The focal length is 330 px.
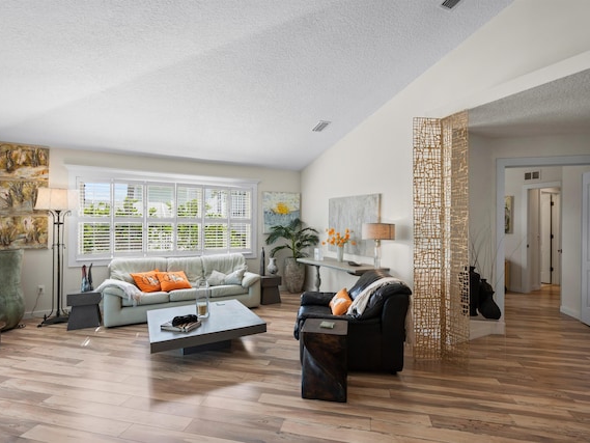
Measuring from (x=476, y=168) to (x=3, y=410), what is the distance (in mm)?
5175

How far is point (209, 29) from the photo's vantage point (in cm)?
283

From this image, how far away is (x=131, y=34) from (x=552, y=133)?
4.73 metres

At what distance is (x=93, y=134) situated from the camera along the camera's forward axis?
4.50m

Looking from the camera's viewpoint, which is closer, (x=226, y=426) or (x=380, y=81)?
(x=226, y=426)

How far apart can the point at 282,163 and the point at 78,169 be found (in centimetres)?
335

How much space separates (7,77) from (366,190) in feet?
14.2

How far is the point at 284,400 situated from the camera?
256cm

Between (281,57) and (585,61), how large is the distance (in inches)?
98.6

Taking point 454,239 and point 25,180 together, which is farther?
point 25,180

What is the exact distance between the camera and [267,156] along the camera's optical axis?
5925 millimetres

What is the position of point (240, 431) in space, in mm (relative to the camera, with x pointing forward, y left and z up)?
(2180, 362, -1377)

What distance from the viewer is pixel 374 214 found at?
4.80 metres

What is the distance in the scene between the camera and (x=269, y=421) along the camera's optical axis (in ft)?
7.49

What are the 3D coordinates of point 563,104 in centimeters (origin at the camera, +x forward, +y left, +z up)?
(313, -251, 110)

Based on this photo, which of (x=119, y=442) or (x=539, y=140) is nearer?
(x=119, y=442)

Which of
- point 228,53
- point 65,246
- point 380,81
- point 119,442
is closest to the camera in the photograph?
point 119,442

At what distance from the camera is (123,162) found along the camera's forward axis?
17.3 feet

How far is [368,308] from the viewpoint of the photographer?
3.11m

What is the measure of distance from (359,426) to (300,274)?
4208 mm

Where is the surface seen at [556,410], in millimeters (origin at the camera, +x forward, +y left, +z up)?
(2451, -1910, -1381)

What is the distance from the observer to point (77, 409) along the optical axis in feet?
7.91

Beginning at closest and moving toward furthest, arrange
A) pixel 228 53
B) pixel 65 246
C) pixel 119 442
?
pixel 119 442
pixel 228 53
pixel 65 246
